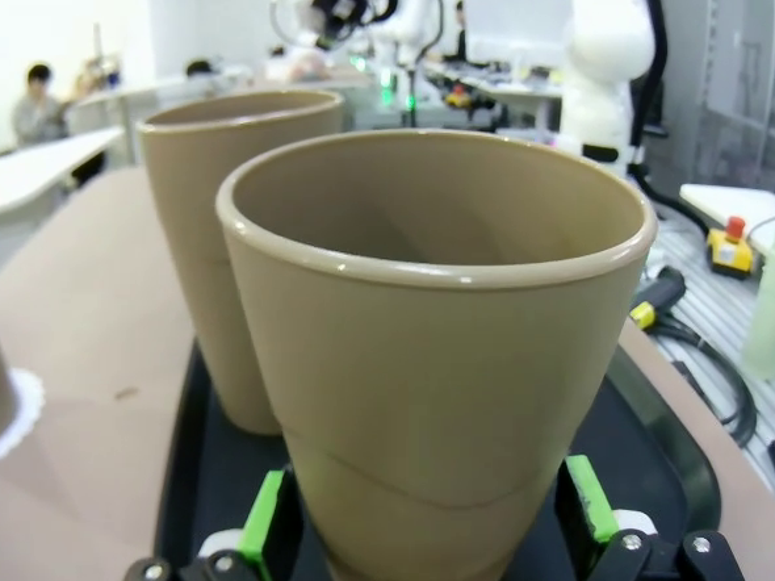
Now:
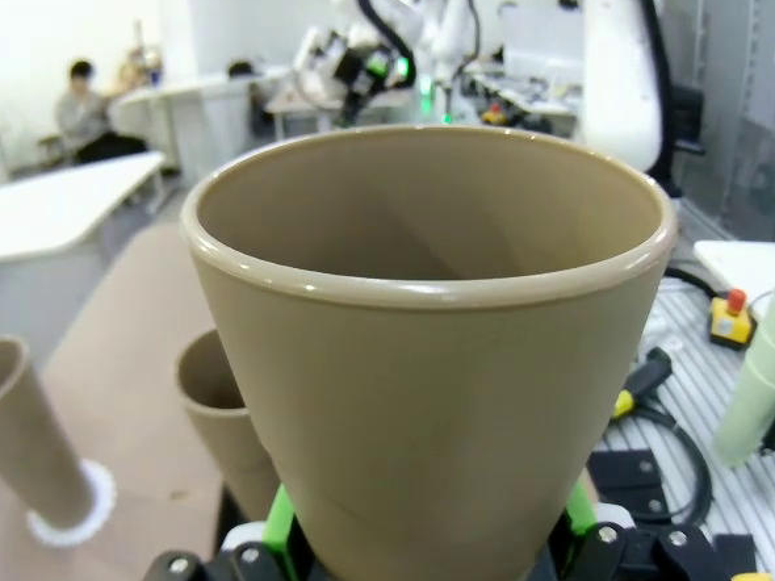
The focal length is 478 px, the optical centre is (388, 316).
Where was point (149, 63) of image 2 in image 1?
[106, 72]
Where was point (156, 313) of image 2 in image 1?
[113, 232]
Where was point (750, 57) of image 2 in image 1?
[709, 42]
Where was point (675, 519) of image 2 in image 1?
[725, 428]
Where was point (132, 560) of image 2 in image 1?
[56, 479]
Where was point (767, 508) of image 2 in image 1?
out of view
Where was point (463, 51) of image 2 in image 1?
[425, 34]
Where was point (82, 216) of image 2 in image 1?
[37, 178]
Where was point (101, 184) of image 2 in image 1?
[59, 155]
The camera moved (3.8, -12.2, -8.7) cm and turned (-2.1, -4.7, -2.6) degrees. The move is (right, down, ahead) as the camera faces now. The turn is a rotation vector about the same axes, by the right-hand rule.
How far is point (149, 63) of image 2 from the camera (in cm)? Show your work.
Same point in image 1: (106, 72)
Lens distortion: too large to triangulate
Estimated depth: about 311.6 cm
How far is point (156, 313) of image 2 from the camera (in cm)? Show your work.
Same point in image 1: (113, 232)
Lens distortion: too large to triangulate
Estimated depth: about 58.0 cm
